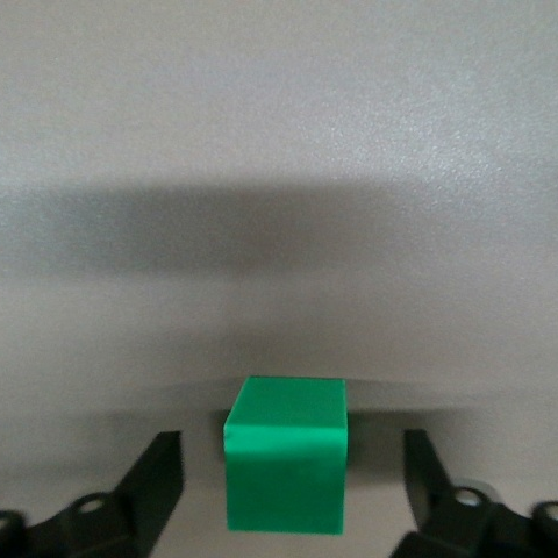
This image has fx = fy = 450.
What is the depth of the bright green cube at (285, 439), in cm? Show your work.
Actual size: about 4.6 cm
Opposite edges: (282, 532), (288, 378)
Apparent size = sqrt((288 - 282)^2 + (532 - 378)^2) = 154 px
Distance from the camera = focal length * actual size / apparent size = 450 * 4.6 / 154 = 13.4 cm
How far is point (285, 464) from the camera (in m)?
0.128
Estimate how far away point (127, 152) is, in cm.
14.4
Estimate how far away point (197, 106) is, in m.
0.140
